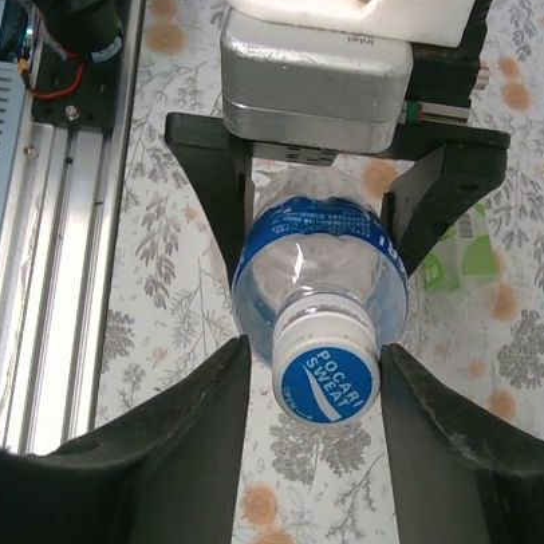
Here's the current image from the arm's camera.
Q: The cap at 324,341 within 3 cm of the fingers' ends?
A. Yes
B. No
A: A.
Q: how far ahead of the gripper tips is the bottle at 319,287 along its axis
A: 0.022 m
